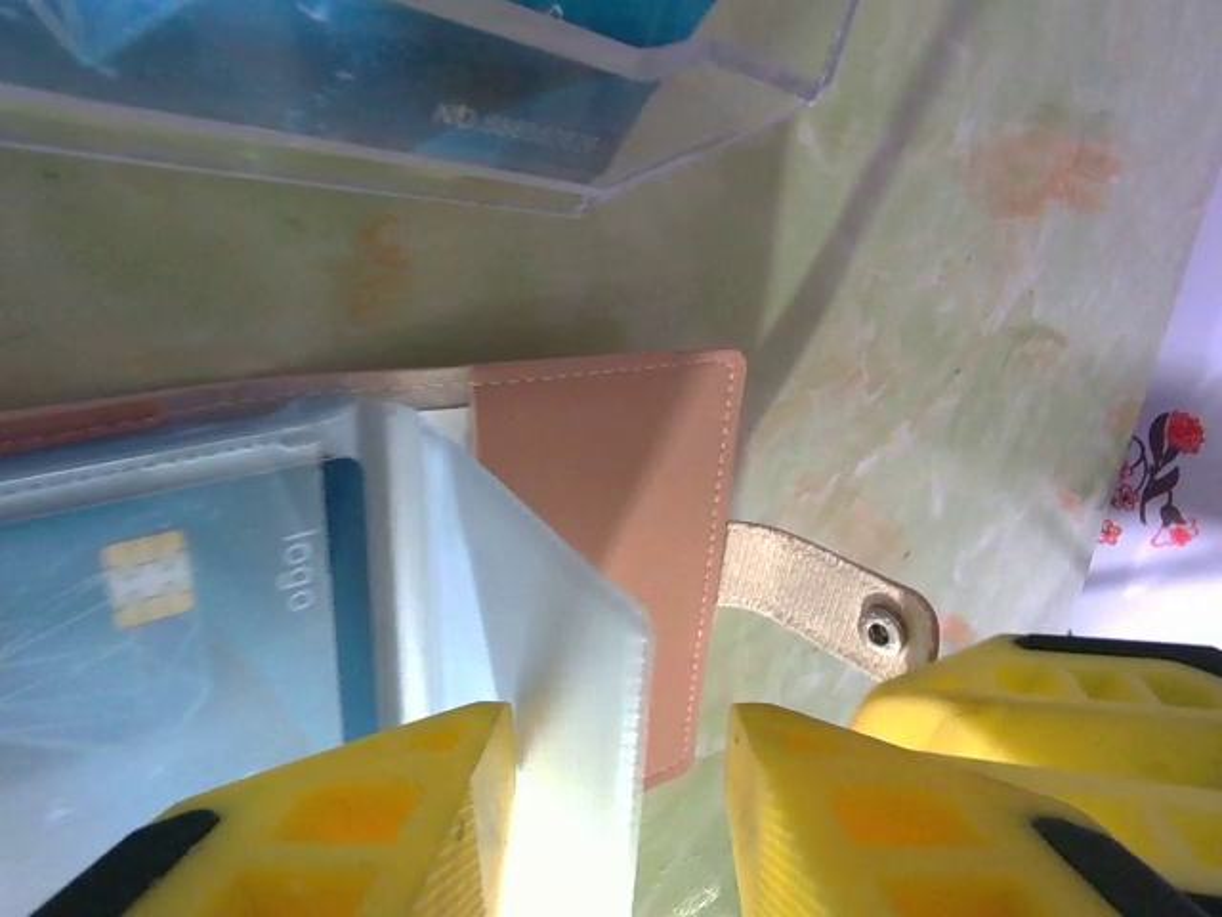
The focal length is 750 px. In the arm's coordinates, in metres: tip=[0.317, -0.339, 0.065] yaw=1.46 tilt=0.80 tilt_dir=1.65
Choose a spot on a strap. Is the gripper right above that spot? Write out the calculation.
Strap: at (860, 616)
Where the gripper would land: (413, 553)
Offset right in the picture ≈ 0.071 m
Offset up in the picture ≈ -0.022 m
Picture right, in the arm's axes = (cos(yaw), sin(yaw)) = (cos(1.46), sin(1.46)) = (0.111, 0.994)
Picture up, in the arm's axes = (-sin(yaw), cos(yaw)) = (-0.994, 0.111)
Move = offset right · picture right + offset up · picture up = 0.071 · (0.111, 0.994) + (-0.022) · (-0.994, 0.111) = (0.030, 0.068) m
New position = tip + move = (0.317, -0.339) + (0.030, 0.068) = (0.347, -0.271) m
Distance to move = √(0.030² + 0.068²) = 0.074 m
Lined up (within 0.02 m)? 0.074 ≥ 0.02, so no
